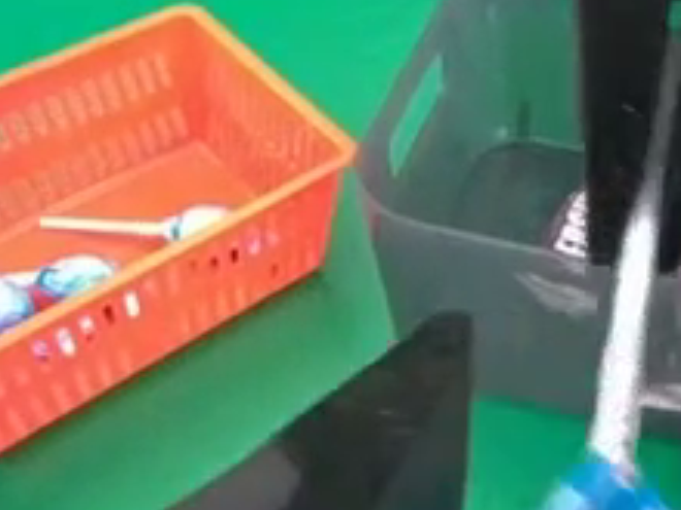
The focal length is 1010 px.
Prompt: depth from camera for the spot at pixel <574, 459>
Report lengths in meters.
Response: 0.309 m

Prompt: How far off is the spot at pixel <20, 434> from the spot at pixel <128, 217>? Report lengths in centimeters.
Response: 9.4 cm

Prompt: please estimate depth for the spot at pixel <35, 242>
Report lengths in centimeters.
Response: 38.5 cm

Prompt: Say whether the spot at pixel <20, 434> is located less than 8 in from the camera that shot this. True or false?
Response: false

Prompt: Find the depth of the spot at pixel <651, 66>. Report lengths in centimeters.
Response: 11.0 cm

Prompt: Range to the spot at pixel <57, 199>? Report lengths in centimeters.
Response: 39.7 cm

